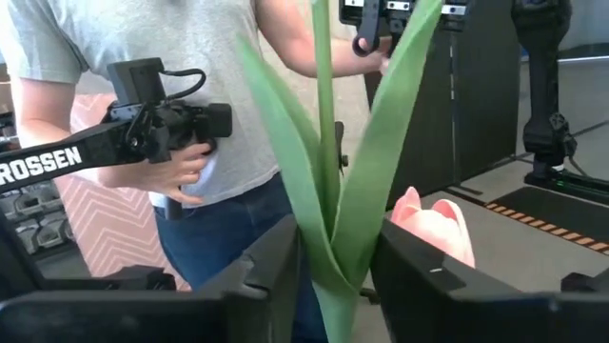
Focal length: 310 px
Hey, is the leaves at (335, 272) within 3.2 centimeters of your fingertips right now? yes
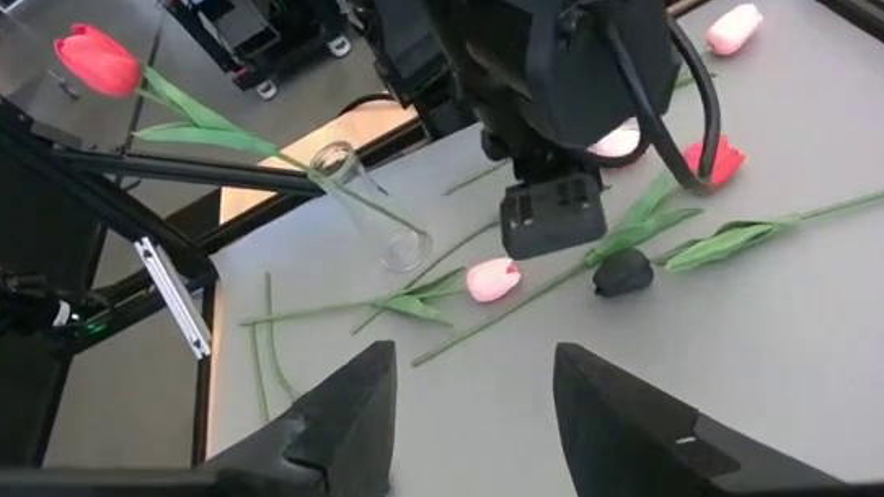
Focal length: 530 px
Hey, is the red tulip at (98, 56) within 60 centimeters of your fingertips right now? yes
